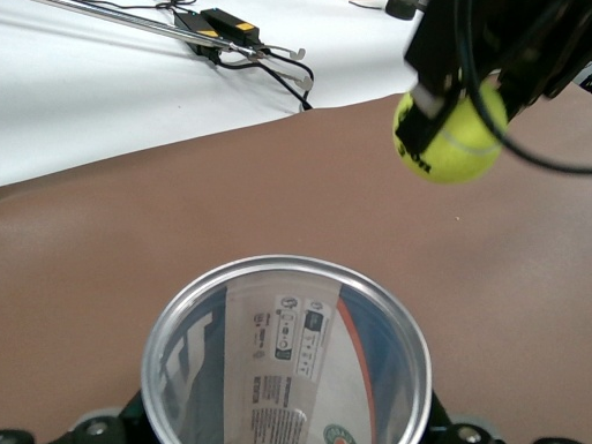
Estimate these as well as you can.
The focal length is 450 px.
For alignment with the tennis ball at pixel (461,153), the direction of travel is right.
In the gripper's forward direction, the gap from the tips to the tennis ball at pixel (461,153) measures 11.2 centimetres.
The alignment correction needed for the can in the tool frame is 0.2 centimetres left and 0.8 centimetres up.
The approach depth from the fingertips to the can is about 0.8 centimetres.
